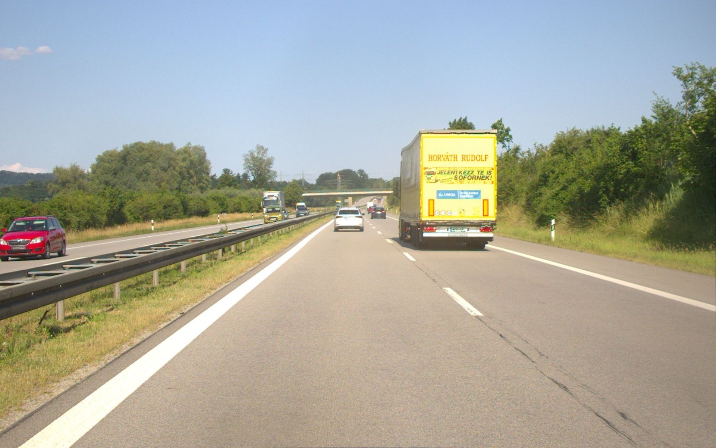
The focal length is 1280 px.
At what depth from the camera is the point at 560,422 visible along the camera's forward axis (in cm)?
893

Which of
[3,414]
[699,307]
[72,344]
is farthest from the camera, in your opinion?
[699,307]

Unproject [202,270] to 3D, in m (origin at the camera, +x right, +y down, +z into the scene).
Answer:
(-3.24, 1.08, 27.00)

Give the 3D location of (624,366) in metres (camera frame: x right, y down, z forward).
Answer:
(2.54, 1.38, 12.07)

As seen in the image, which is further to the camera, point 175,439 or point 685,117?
point 685,117

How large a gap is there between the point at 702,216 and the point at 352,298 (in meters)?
27.8

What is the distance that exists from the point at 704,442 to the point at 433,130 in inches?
1313

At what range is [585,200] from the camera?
68.8 metres

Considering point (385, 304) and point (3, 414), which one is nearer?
point (3, 414)

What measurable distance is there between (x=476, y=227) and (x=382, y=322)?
84.6ft

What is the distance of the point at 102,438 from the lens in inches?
322

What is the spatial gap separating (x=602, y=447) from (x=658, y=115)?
50.4m

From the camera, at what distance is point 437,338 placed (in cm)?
1441

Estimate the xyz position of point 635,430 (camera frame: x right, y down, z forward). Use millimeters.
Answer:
(1897, 1419, 8663)

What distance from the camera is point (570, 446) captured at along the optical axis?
26.4ft

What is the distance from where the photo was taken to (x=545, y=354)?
13.0m

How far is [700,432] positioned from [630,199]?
166ft

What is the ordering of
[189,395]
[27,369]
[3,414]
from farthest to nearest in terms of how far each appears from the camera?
[27,369], [189,395], [3,414]

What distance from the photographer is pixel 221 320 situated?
16458 millimetres

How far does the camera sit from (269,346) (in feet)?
45.0

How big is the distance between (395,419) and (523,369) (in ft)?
9.70

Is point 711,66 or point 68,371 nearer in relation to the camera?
point 68,371

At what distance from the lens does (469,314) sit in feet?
57.3
